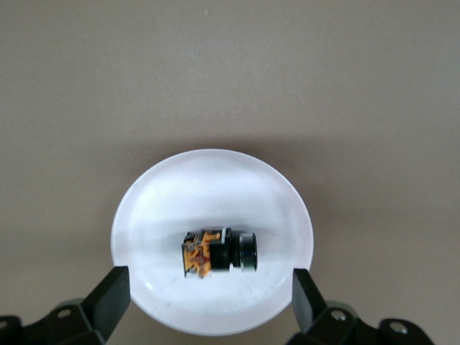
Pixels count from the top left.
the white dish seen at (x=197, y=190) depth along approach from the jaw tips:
10.4 cm
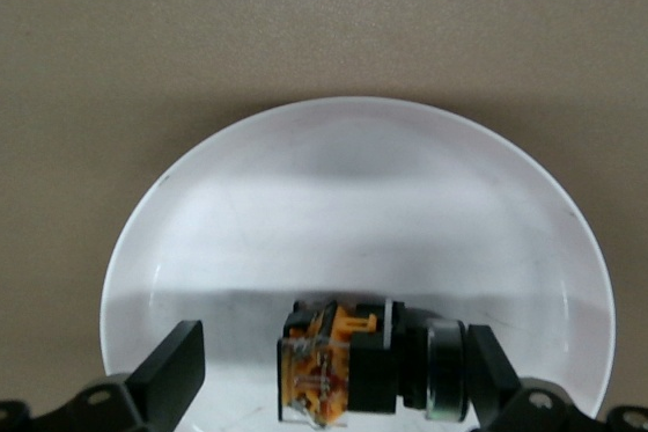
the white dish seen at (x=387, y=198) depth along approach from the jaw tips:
1.0 cm
